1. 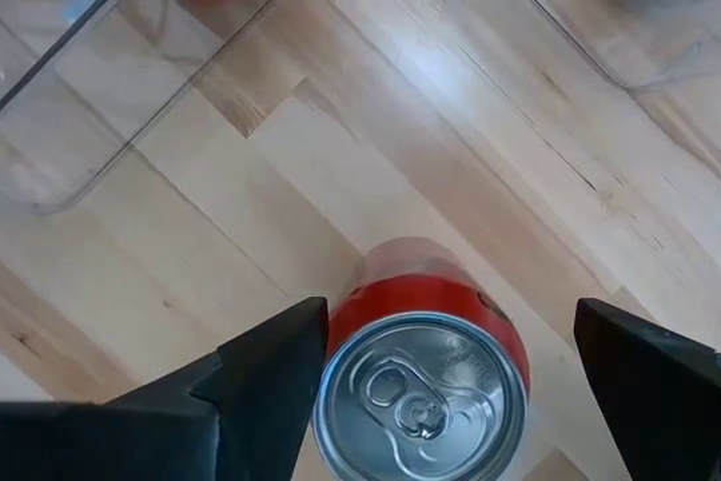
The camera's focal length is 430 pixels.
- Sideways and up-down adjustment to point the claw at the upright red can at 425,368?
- 1 centimetre left / 1 centimetre down.
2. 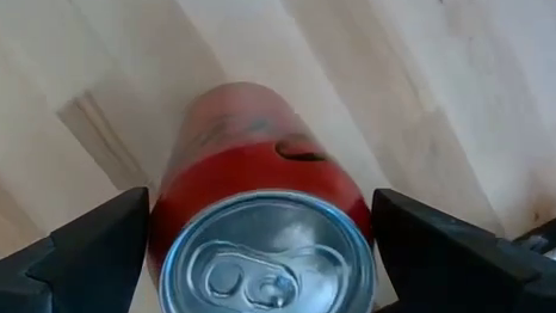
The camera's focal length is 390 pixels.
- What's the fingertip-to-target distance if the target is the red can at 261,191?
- 2 centimetres.
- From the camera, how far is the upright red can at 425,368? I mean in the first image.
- 11 centimetres.
